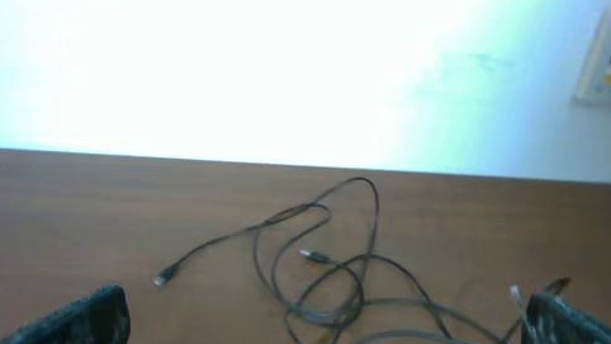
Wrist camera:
> gap between jaw tips and the small plug near (315, 257), in inches?
15.4
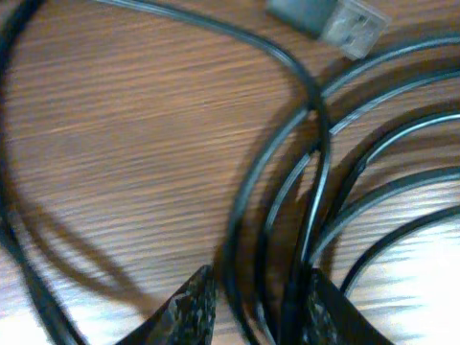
> gap between jaw tips and the plug, in inches?
3.2
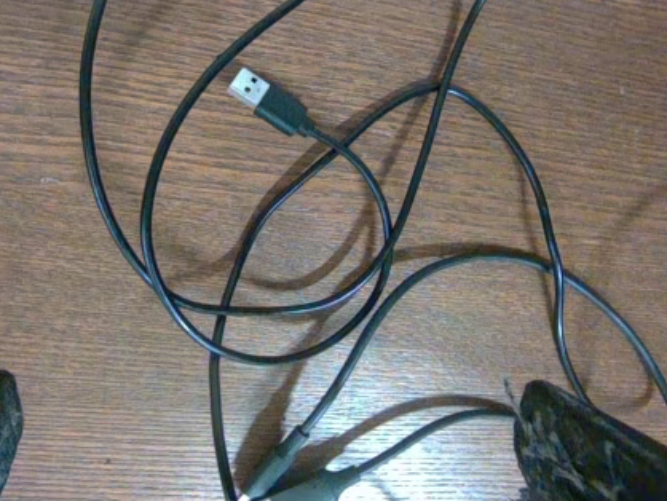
> gap between jaw tips and the small plug near (272, 102), in inches?
5.1
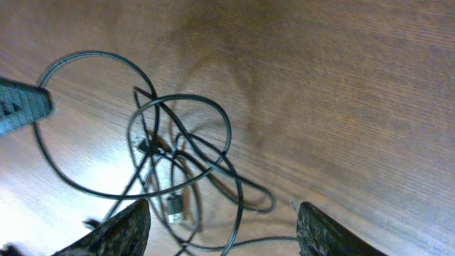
> gap between jaw tips and the small plug near (174, 199), in inches?
5.9
